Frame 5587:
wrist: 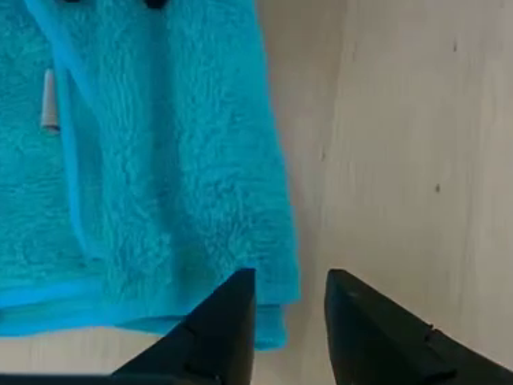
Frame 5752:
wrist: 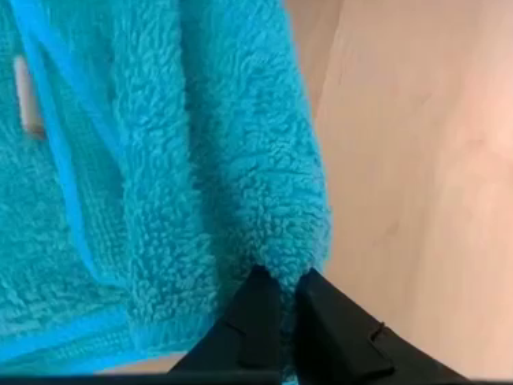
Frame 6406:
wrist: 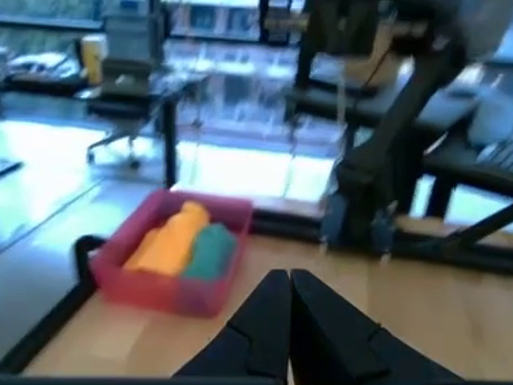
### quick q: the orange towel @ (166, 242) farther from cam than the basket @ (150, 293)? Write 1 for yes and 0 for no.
1

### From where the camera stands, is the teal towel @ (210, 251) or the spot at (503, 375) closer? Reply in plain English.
Comparing the teal towel @ (210, 251) with the spot at (503, 375), the nearer to the camera is the spot at (503, 375).

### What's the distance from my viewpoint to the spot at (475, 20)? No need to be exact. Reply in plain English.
The spot at (475, 20) sits 43 inches from the camera.

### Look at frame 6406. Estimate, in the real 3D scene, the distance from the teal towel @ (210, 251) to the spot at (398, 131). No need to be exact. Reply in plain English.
The spot at (398, 131) lies at a distance from the teal towel @ (210, 251) of about 14 inches.

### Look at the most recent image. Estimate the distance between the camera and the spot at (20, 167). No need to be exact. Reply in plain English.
The distance between the camera and the spot at (20, 167) comes out to 126 inches.

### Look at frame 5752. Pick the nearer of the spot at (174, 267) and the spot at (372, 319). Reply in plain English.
Comparing the spot at (174, 267) with the spot at (372, 319), the nearer to the camera is the spot at (372, 319).

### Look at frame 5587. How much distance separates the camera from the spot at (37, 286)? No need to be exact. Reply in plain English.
The camera depth at the spot at (37, 286) is 5 inches.

